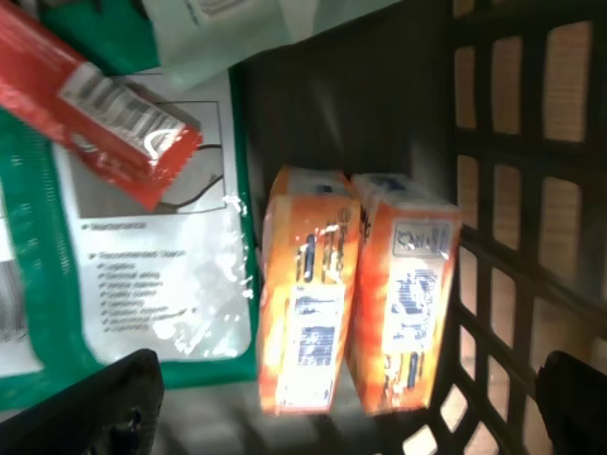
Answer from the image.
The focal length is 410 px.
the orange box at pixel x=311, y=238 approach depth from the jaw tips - 36 mm.
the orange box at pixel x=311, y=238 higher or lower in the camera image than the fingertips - Higher.
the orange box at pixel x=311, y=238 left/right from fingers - Left: 10 mm.
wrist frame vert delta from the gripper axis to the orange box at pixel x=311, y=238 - Up: 17 mm.
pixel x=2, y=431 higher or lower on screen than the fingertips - Lower.
